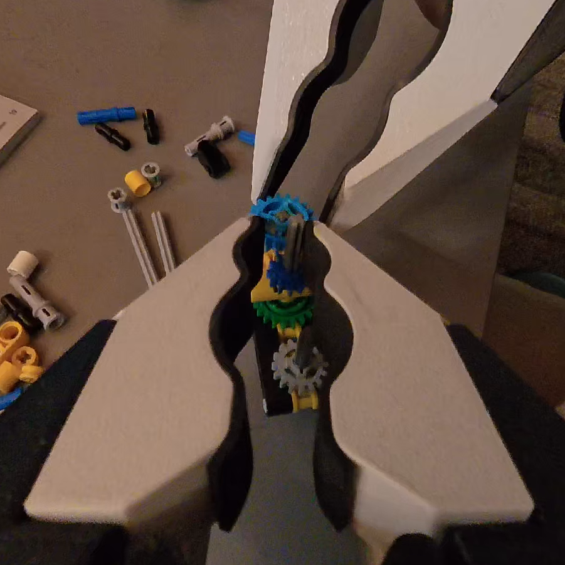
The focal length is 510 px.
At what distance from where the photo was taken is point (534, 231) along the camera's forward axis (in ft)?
3.52

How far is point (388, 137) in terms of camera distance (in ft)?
0.45

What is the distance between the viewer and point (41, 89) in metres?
0.22

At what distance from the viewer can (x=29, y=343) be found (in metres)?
0.17

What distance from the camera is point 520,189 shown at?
112.2cm

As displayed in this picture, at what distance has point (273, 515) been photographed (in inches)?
6.16

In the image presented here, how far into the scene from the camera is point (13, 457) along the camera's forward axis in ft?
0.23

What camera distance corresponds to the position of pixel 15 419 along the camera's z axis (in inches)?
3.03
